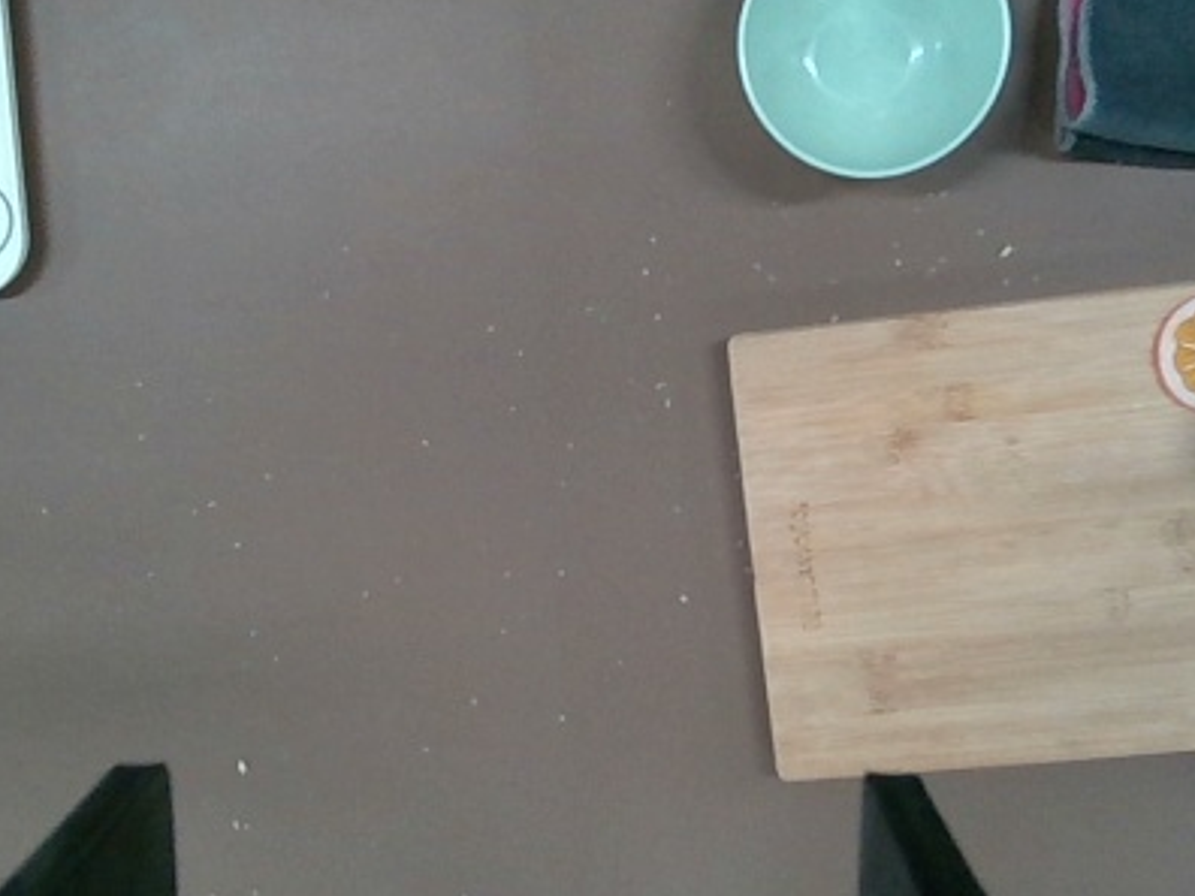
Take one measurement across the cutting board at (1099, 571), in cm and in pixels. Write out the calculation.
Real size: about 23.7 cm
Edge pixels: (1073, 300), (1118, 756)
Apparent size = sqrt((1118 - 1073)^2 + (756 - 300)^2) = 458 px
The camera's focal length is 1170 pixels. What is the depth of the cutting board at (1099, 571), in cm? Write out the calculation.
Depth = focal length * real size / apparent size = 1170 * 23.7 / 458 = 60.5 cm
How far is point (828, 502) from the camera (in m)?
0.591
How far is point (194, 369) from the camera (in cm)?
63.0
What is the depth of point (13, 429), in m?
0.646
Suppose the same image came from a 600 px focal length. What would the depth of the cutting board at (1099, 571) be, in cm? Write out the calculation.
Depth = focal length * real size / apparent size = 600 * 23.7 / 458 = 31.0 cm
